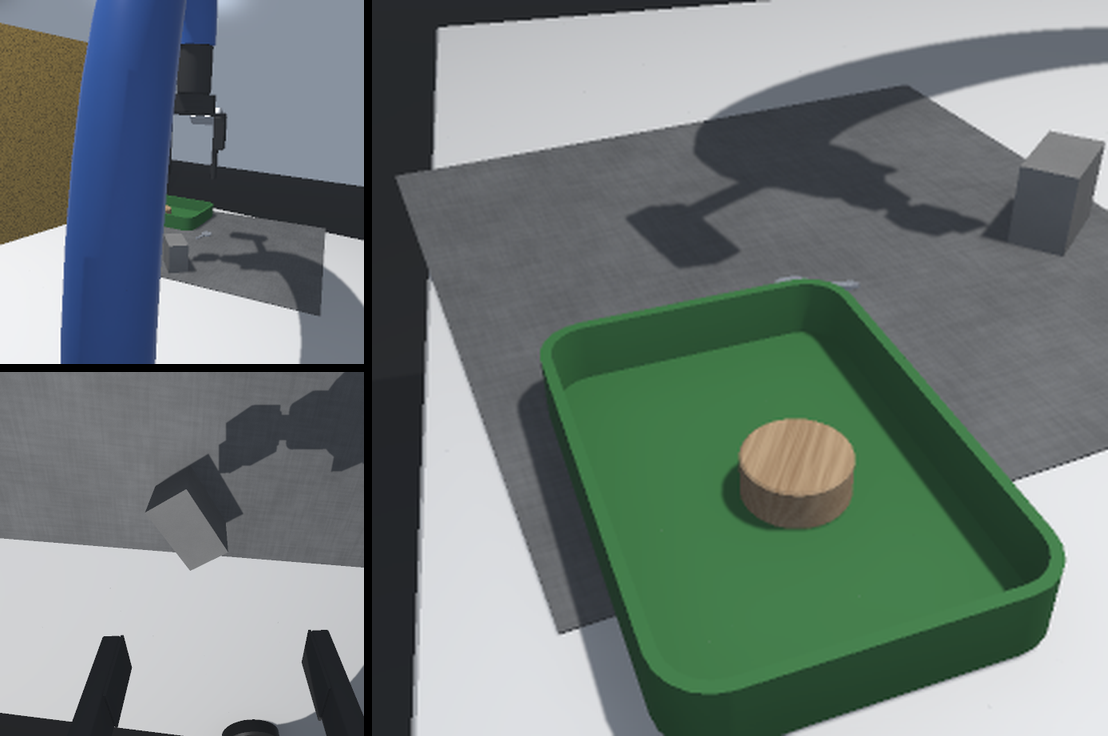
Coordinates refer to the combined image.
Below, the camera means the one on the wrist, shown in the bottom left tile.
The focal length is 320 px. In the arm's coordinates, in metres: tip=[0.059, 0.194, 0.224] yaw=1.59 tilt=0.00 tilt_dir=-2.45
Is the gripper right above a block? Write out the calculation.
Block: pixel (188, 518)
Where the gripper would land: (213, 494)
Error right in the image ≈ -0.018 m
Error up in the image ≈ 0.003 m
Image right, in the arm's axes = (cos(yaw), sin(yaw)) = (cos(1.59), sin(1.59)) = (-0.019, 1.000)
Image up, in the arm's axes = (-sin(yaw), cos(yaw)) = (-1.000, -0.019)
Move = error right × image right + error up × image up = -0.018 × (-0.019, 1.000) + 0.003 × (-1.000, -0.019) = (-0.003, -0.018) m
Goal = tip + move = (0.059, 0.194) + (-0.003, -0.018) = (0.056, 0.176) m
Length of the move = √((-0.003)² + (-0.018)²) = 0.018 m
Lined up (within 0.02 m)? 0.018 < 0.02, so yes
